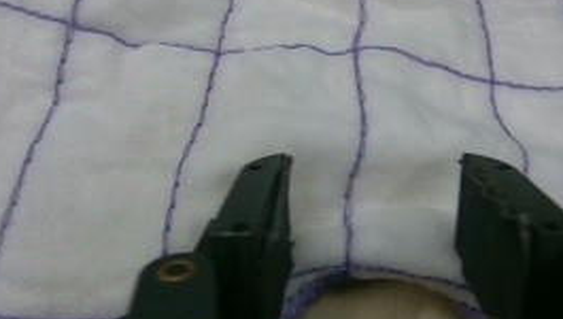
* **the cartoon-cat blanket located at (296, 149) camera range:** No cartoon-cat blanket in view
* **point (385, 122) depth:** 0.132 meters
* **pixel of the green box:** No green box in view
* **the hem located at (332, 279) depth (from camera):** 0.114 meters
